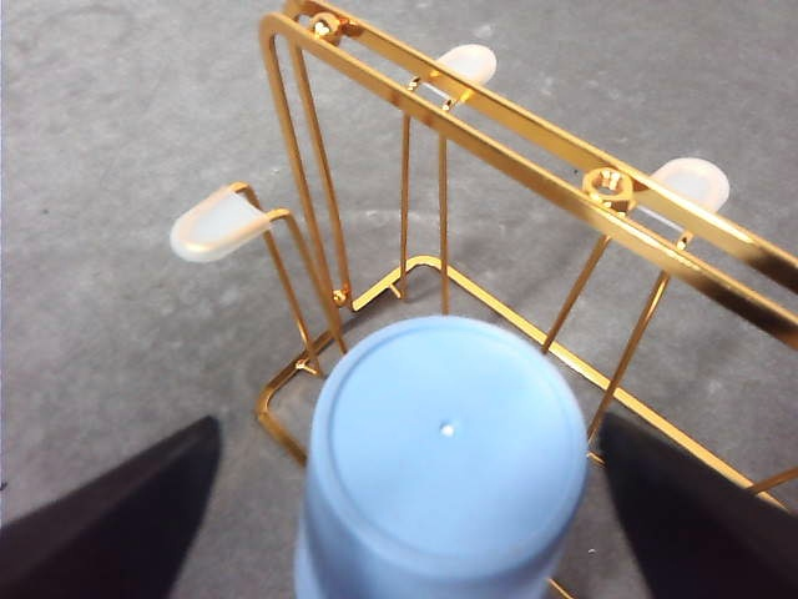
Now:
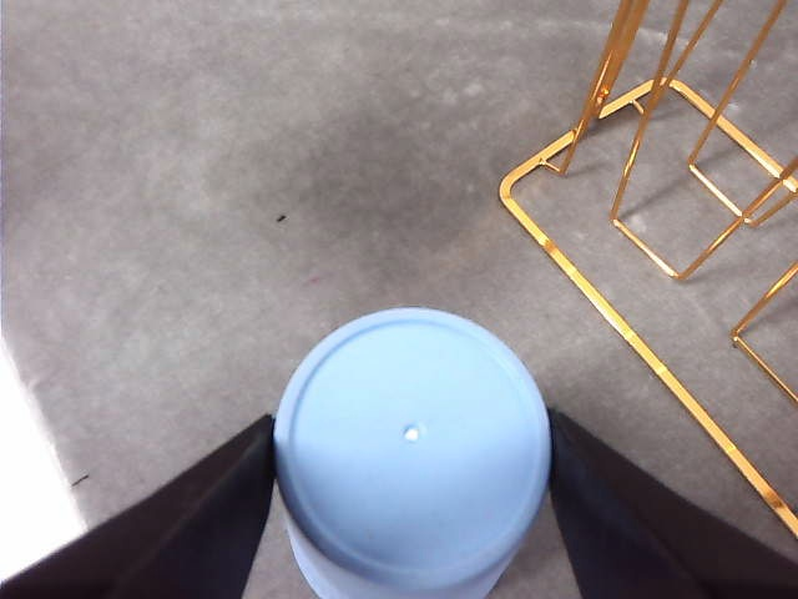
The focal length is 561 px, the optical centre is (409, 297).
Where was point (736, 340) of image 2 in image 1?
hidden
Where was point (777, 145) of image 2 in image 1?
[535, 308]
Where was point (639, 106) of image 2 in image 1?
[395, 290]
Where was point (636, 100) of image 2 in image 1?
[393, 284]
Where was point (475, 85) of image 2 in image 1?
[232, 292]
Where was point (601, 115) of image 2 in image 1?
[356, 306]
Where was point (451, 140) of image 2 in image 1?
[205, 356]
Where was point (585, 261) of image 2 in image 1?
hidden
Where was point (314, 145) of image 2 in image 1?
[51, 388]
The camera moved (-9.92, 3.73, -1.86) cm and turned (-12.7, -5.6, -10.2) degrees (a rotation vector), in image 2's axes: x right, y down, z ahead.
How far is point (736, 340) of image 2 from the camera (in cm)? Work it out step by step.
Match in image 1: hidden, so can't triangulate
Depth by eye ≈ 26.6 cm
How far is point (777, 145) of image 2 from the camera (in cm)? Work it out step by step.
Match in image 1: (535, 308)
Lens distortion: small
Corrected for the turn = (535, 308) rotated by (12.7, 5.6, 10.2) degrees = (604, 210)
Parallax in x = 604 − 777 = -173 px
Pixels from centre = 604 − 409 = 195 px
Depth = (focal length × move right − pixels from centre × move ahead) / parallax = (561 × (-9.92) − 195 × (-1.86)) / (-173) = (-5565.12 − (-362.7)) / (-173) = -5202.42 / (-173) = 30.1 cm
